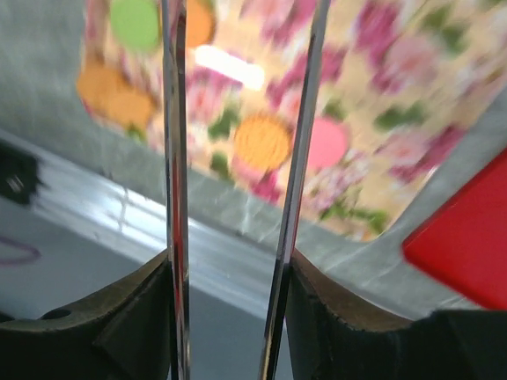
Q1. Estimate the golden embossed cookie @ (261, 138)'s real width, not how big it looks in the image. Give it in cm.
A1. About 4.8 cm

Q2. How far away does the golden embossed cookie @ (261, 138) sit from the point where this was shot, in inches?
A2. About 11.2 in

